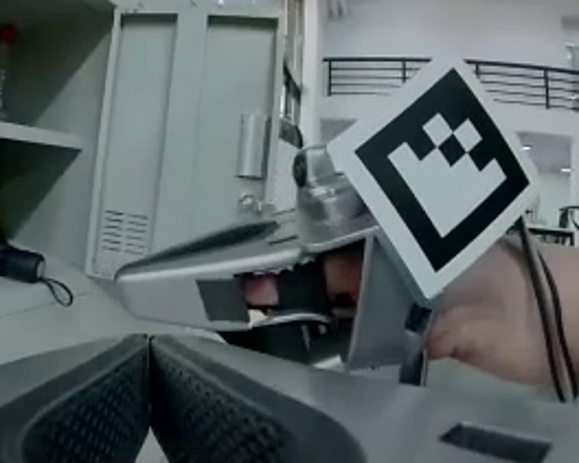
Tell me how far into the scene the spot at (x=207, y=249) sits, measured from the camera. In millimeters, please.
It's roughly 154 millimeters from the lens.
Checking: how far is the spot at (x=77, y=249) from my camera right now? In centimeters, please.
Somewhere near 44.2 centimeters.
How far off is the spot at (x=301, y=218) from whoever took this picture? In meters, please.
Close to 0.162 meters.
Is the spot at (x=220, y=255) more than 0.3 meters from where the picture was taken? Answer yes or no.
no
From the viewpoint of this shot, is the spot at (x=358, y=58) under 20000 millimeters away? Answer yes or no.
yes
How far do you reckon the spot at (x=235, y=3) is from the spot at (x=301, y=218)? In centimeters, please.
Straight line: 90.0 centimeters.
